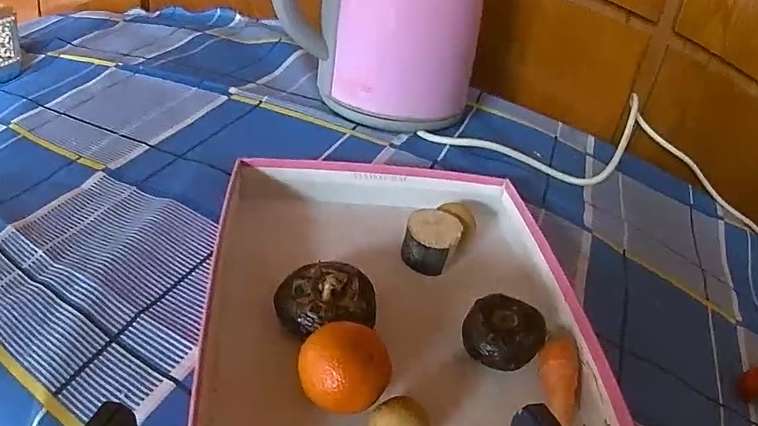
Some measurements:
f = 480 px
Operator: With fake shallow focus locked on the nearest part of the scene, which of the cut stub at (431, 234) or the small yellow fruit at (401, 423) would look softer?
Robot: The cut stub.
Operator: Would the small yellow fruit at (401, 423) lead if the pink kettle and the small yellow fruit at (401, 423) got reeled in toward the camera together?
Robot: Yes.
Operator: With a gradient filter shading the lower part of the frame, which of the cut stub or the pink kettle receives heavier shading?
Robot: The cut stub.
